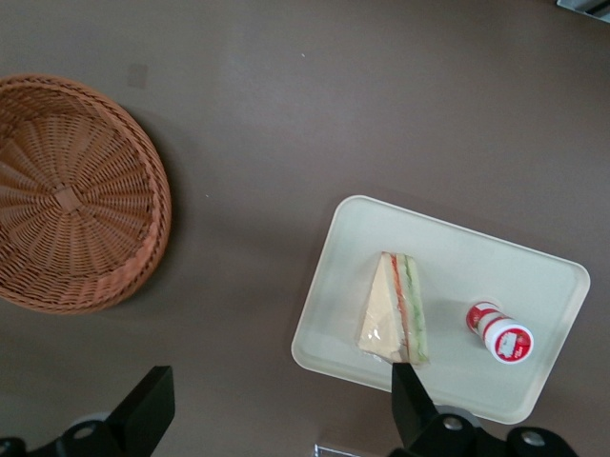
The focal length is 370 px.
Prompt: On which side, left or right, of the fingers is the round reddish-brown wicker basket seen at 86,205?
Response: left

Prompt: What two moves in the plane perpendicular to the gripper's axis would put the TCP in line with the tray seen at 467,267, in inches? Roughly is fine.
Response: right: 9 in, down: 2 in

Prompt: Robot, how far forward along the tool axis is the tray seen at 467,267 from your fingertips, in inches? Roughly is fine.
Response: 14 in

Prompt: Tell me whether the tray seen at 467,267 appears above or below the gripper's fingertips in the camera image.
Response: above

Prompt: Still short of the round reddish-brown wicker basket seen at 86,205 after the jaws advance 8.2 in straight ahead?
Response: yes

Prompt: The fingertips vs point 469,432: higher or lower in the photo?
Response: higher

